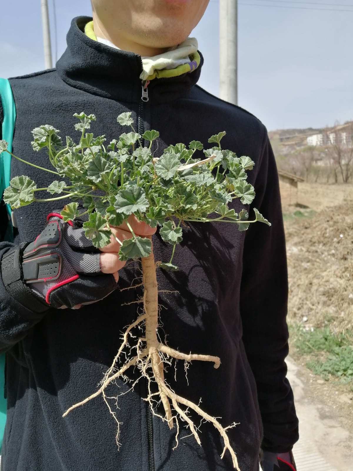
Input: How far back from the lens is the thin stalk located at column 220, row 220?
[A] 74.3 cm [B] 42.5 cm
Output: A
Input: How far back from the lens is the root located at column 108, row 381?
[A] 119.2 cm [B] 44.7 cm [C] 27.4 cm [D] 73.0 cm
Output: D
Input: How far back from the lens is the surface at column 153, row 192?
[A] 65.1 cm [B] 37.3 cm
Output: A
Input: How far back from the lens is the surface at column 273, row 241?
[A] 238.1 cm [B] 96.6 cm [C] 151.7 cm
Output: B
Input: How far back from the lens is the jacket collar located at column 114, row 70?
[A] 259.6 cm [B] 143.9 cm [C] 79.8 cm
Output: C
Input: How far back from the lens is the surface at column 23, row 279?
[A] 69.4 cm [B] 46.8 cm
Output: A
